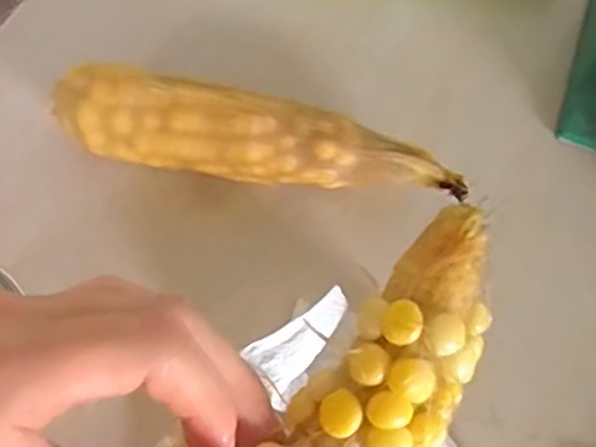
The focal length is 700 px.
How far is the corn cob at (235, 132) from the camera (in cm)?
34.3
